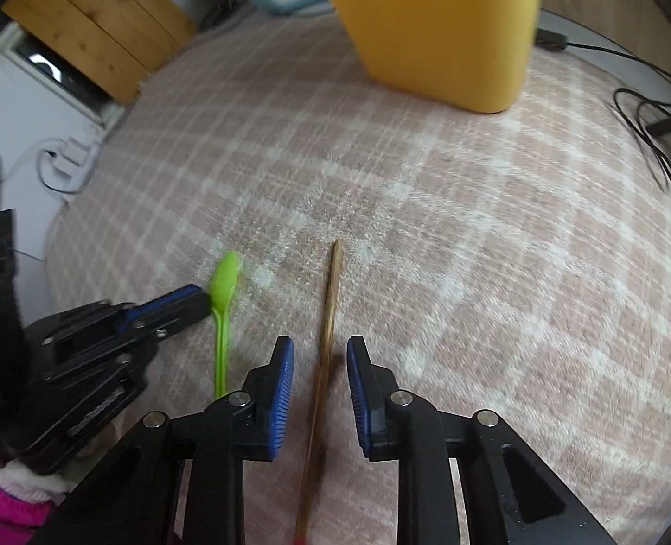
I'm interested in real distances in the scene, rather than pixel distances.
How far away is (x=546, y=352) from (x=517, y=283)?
0.117 ft

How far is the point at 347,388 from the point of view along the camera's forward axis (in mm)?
126

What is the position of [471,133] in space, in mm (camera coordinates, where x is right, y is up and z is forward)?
(81, 81, 141)

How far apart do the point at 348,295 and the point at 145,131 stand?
36.0 cm

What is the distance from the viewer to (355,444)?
0.12 meters

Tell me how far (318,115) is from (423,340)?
16.3cm

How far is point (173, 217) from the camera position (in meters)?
0.20

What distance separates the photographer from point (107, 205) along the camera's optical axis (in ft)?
0.88

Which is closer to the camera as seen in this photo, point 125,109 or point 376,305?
point 376,305

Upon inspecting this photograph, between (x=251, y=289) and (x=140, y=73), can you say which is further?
(x=140, y=73)

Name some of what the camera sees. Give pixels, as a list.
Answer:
- yellow bin [442, 33]

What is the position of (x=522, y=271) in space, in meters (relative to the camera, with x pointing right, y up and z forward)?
(0.088, 0.000, 0.114)

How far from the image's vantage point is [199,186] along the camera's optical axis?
0.20 meters

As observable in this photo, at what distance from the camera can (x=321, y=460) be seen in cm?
11.8

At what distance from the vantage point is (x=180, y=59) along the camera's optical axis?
356mm

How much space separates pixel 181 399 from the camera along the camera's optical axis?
0.503 feet

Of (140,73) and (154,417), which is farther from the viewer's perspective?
(140,73)

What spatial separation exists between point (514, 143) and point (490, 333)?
0.358 ft
